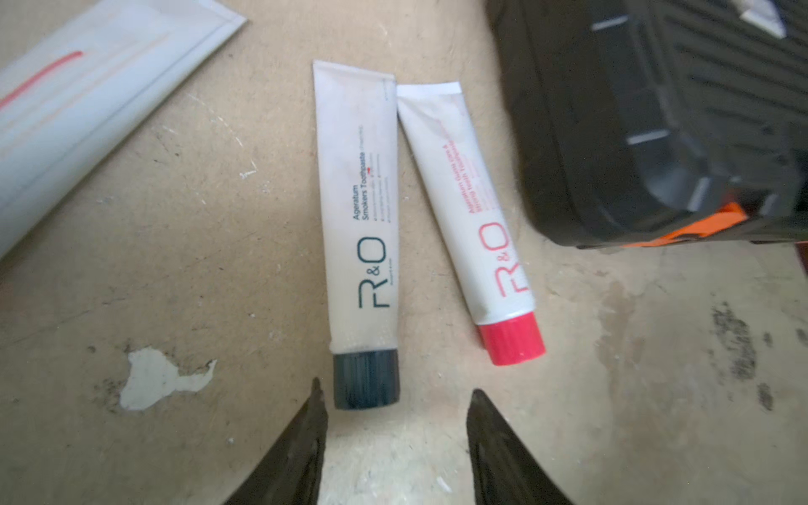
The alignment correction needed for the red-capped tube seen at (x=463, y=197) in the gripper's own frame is 33 mm to the right and 43 mm up.
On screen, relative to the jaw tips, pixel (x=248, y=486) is lower.
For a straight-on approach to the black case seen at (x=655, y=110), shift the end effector 112 mm to the right and 83 mm up.
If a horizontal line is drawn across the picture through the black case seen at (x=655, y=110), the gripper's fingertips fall below it.
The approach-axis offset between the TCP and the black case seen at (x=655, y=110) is 74 mm.
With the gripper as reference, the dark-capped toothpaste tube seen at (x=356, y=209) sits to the left.
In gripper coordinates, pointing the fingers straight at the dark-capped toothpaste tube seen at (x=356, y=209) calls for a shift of 21 mm to the left and 45 mm up.
